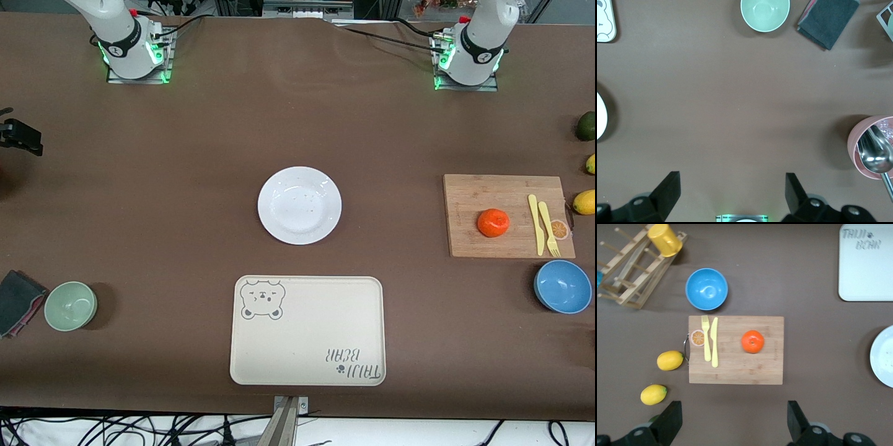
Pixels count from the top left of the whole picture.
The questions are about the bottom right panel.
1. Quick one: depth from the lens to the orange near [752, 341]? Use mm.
566 millimetres
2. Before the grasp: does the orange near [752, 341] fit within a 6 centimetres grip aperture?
no
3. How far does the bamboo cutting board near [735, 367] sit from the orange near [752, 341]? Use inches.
4.8 inches
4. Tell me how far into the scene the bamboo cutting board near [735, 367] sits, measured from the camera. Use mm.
623 millimetres
